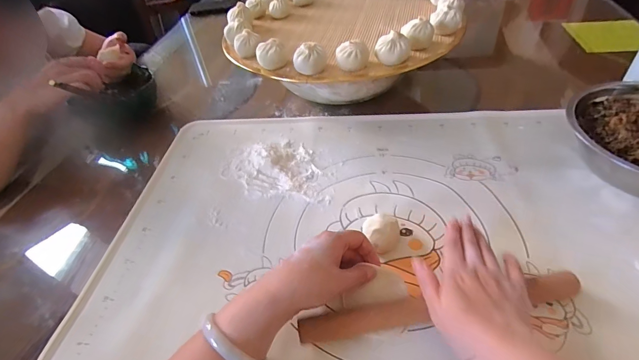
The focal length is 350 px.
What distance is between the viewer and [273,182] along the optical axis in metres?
0.506

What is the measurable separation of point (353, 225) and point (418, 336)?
0.151 metres

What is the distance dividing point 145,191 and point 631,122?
0.650 meters

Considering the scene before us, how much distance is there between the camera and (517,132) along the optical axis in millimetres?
533

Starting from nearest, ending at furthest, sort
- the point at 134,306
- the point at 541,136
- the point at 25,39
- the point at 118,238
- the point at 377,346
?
the point at 377,346 → the point at 134,306 → the point at 118,238 → the point at 541,136 → the point at 25,39

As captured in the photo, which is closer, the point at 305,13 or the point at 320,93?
the point at 320,93

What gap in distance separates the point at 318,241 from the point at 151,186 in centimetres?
32.1

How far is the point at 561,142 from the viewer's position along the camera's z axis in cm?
50.4

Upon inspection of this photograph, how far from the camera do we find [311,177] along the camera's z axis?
507 millimetres

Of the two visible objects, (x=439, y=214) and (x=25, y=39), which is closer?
(x=439, y=214)

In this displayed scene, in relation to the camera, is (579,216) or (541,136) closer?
(579,216)

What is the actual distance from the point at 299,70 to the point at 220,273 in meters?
0.280

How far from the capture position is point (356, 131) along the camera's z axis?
22.58 inches

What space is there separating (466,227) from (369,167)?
0.174 metres

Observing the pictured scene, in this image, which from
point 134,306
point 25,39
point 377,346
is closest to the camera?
point 377,346

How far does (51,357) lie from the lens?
1.156 ft

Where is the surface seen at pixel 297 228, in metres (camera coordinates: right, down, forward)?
(-0.028, 0.061, 0.446)

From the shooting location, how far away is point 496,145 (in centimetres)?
51.4

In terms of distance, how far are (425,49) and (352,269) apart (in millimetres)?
336

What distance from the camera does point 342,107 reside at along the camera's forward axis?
62.7cm

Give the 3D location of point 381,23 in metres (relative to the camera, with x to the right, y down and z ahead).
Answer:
(0.102, -0.255, 0.573)

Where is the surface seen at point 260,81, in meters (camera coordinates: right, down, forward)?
(-0.121, -0.203, 0.720)

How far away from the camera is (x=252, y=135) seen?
591mm
